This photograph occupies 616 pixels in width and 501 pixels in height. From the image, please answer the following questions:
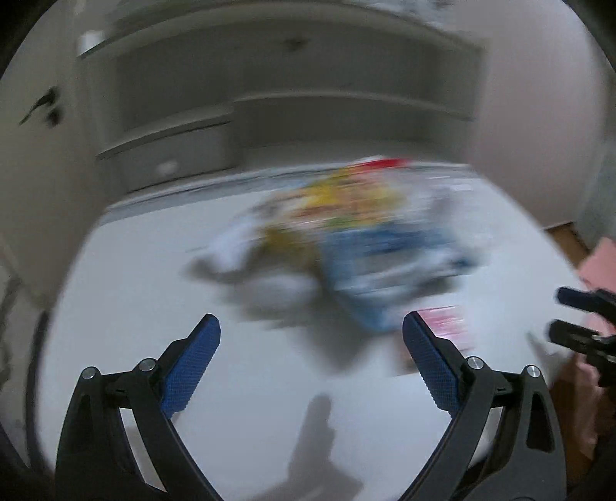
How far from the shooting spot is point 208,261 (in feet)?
0.778

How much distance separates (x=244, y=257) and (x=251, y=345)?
0.083 metres

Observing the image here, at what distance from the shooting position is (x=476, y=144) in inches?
20.07

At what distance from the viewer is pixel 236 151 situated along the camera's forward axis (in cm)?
35.6

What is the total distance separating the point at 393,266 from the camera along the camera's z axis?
17.4 cm

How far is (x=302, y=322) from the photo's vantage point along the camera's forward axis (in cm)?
18.9

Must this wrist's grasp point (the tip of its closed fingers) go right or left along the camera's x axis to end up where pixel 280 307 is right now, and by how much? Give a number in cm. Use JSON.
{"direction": "left", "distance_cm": 2.3}

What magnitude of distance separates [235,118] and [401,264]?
321mm

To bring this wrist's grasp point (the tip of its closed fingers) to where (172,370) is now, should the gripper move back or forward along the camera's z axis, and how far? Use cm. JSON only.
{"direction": "back", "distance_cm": 6.8}

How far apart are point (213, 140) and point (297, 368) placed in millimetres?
357

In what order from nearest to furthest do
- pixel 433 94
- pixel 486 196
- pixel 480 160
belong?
pixel 486 196
pixel 433 94
pixel 480 160

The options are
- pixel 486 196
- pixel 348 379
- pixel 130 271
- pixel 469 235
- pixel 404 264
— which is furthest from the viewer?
pixel 486 196

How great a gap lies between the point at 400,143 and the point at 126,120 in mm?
656

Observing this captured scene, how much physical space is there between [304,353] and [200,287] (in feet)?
0.392

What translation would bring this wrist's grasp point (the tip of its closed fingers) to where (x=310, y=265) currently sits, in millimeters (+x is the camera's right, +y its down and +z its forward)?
(2, -23, 48)

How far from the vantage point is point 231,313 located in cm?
19.3

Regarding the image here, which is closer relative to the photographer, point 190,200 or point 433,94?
point 190,200

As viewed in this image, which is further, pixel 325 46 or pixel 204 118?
pixel 325 46

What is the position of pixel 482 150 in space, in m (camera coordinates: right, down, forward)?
(0.526, -0.300, 0.525)

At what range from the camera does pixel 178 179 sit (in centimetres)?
37.2

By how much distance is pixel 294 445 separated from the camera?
11.8 cm

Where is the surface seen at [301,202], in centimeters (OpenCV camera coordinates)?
(-0.6, -4.2, 20.8)

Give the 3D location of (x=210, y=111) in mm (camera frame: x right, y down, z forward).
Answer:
(-177, -251, 350)

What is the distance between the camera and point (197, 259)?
0.239 meters

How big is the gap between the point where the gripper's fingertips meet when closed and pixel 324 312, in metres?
0.070

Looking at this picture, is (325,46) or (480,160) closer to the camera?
(325,46)

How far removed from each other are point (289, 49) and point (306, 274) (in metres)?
0.460
